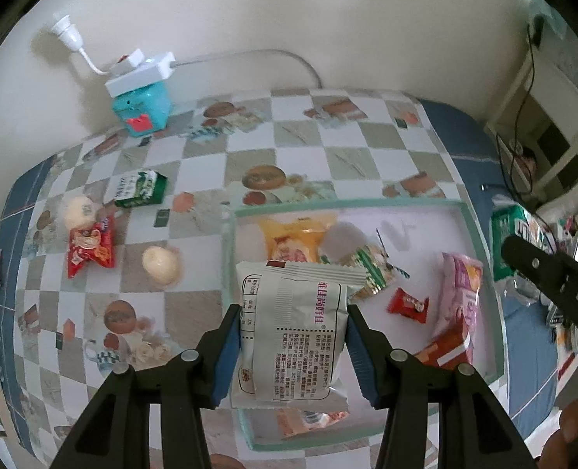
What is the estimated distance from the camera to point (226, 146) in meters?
0.310

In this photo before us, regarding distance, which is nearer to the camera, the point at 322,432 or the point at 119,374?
the point at 119,374

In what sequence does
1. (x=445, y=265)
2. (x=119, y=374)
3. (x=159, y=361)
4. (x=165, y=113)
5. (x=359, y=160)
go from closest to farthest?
(x=119, y=374)
(x=159, y=361)
(x=445, y=265)
(x=359, y=160)
(x=165, y=113)

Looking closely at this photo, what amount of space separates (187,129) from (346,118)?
0.823ft

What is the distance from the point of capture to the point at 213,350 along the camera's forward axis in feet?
0.258

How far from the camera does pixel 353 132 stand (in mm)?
325

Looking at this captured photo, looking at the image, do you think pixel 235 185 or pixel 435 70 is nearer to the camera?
pixel 235 185

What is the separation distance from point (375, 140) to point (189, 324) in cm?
34.1

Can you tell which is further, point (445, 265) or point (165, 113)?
point (165, 113)

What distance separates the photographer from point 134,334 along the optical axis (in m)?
0.204

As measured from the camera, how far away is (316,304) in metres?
0.103

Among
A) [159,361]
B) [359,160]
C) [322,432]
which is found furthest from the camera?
[359,160]

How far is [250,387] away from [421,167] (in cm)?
34.2

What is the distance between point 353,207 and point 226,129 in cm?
22.1

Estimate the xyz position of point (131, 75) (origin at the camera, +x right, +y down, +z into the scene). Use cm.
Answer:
(-22.5, -23.4, 22.8)

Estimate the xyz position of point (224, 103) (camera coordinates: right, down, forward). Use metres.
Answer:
(-0.109, -0.225, 0.354)

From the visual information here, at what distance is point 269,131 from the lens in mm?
323

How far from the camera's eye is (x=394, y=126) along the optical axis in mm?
339

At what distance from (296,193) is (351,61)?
0.284 metres

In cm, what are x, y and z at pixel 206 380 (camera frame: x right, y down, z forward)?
(-2.8, 4.9, 6.6)

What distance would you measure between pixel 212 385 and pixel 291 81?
44.3 cm

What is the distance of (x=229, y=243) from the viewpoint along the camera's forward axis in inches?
9.66

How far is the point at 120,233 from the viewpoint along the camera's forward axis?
0.254 meters
